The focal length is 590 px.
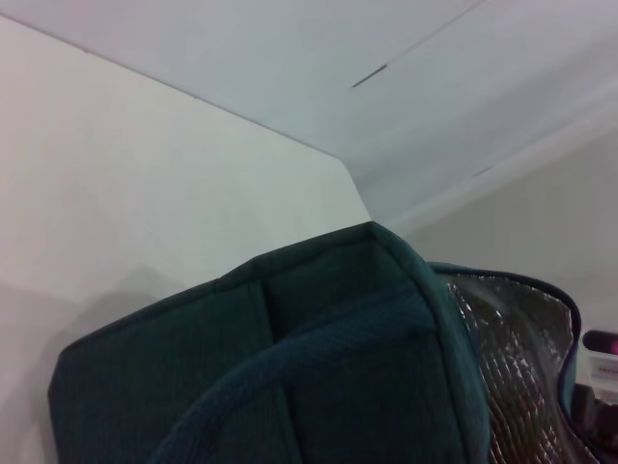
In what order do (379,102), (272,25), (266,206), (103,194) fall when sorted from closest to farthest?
1. (103,194)
2. (272,25)
3. (266,206)
4. (379,102)

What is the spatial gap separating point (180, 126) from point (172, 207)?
0.097 m

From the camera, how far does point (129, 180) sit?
0.405 m

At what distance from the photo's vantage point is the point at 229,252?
47.3cm

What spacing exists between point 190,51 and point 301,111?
0.662 feet

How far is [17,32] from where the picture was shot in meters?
0.376

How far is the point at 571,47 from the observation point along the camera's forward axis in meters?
0.791

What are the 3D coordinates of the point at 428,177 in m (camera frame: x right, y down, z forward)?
(0.242, -0.112, 1.143)

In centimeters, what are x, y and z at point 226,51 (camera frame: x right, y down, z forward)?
(-6.4, -15.4, 49.6)

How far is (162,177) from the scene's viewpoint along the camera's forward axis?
441mm

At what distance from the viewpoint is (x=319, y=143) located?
765 mm

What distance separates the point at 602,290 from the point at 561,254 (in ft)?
0.403

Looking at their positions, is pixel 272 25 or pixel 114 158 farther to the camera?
pixel 272 25

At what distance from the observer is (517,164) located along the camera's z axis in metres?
1.353

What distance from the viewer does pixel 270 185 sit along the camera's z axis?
603 millimetres

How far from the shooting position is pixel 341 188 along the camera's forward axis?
80.3 cm

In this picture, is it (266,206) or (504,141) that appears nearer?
(266,206)

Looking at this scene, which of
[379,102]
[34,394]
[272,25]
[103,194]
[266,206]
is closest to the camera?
[34,394]

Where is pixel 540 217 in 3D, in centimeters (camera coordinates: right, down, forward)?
(59.3, -4.5, 148.5)

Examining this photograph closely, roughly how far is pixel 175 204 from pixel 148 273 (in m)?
0.078

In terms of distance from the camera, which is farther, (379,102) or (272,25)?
(379,102)

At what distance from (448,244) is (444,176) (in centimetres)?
43.2

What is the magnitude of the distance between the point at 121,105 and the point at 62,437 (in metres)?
0.262
